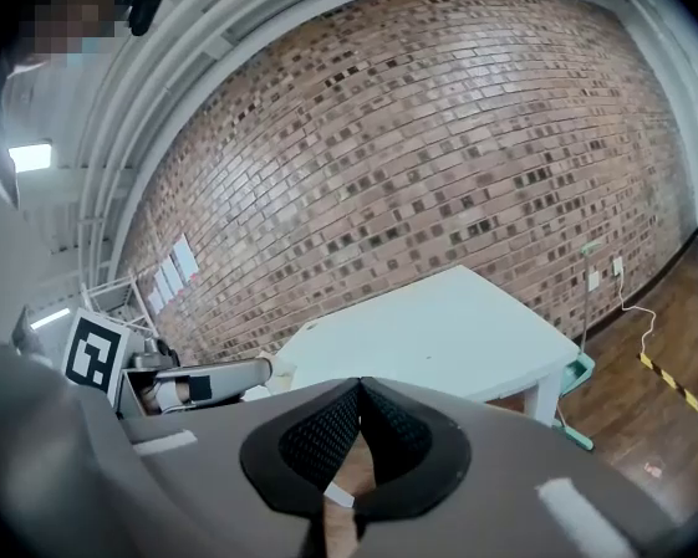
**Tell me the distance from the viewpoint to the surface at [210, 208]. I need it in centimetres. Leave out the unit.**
94.9

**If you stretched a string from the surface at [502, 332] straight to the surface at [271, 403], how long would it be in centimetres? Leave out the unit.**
36.7

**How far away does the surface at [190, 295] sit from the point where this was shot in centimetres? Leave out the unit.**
118.4

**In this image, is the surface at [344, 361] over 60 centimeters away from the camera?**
no

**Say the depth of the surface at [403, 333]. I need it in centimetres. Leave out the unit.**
44.6

